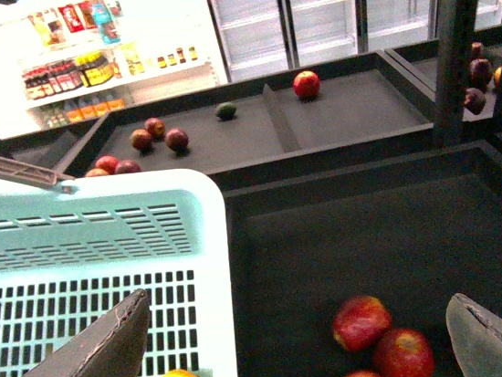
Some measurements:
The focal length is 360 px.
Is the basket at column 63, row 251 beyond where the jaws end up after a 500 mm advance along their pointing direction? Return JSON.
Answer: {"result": false}
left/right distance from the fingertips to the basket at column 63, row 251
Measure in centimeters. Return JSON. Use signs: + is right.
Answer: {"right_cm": -24.2}
